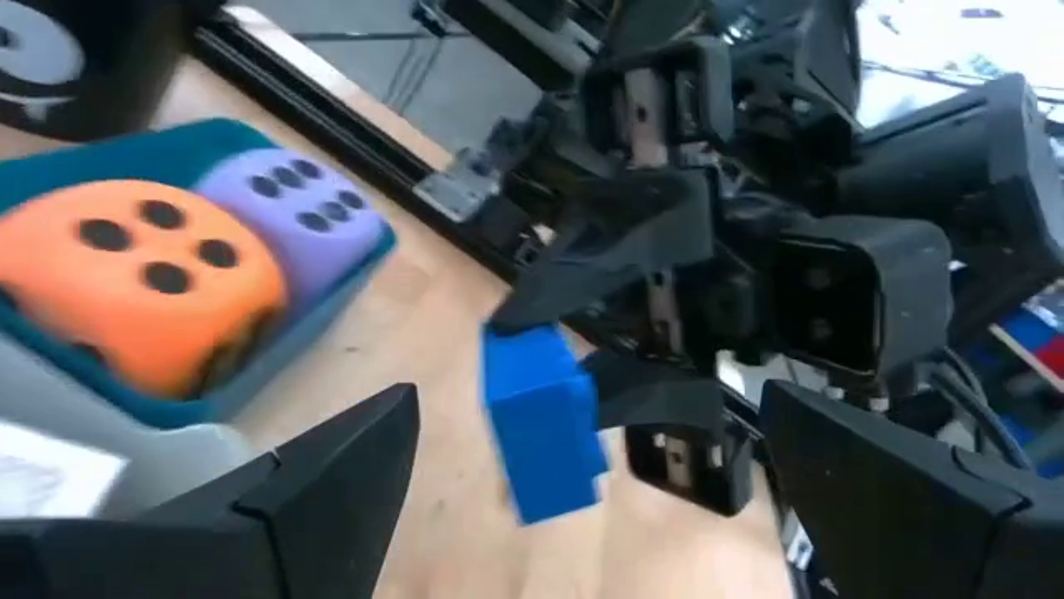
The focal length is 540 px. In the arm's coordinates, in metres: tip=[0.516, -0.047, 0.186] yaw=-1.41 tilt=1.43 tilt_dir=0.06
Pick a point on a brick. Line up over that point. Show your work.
Brick: pixel (541, 415)
Spot straight below the gripper: below the picture
Offset right in the picture ≈ -0.001 m
Offset up in the picture ≈ 0.008 m
Picture right, in the arm's axes = (cos(yaw), sin(yaw)) = (cos(-1.41), sin(-1.41)) = (0.160, -0.987)
Picture up, in the arm's axes = (-sin(yaw), cos(yaw)) = (0.987, 0.160)
Move = offset right · picture right + offset up · picture up = -0.001 · (0.160, -0.987) + 0.008 · (0.987, 0.160) = (0.008, 0.002) m
New position = tip + move = (0.516, -0.047) + (0.008, 0.002) = (0.524, -0.045) m
Distance to move = √(0.008² + 0.002²) = 0.008 m
Lined up before the move (within 0.02 m)? 0.008 < 0.02, so yes
